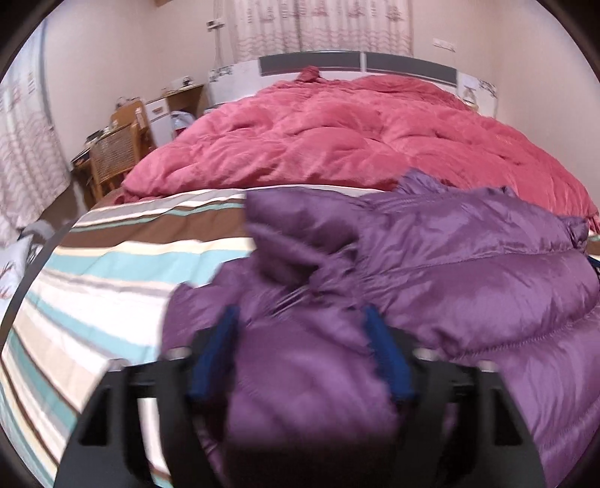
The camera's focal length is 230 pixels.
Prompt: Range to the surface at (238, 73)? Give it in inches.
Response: 62.7 in

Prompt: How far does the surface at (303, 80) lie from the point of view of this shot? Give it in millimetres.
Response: 1344 mm

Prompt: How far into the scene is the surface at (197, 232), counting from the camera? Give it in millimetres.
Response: 232 mm

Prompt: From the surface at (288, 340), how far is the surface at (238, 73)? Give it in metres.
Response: 2.314 m

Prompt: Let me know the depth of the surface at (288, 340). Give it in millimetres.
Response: 103 mm

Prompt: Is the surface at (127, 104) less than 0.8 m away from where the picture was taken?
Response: No

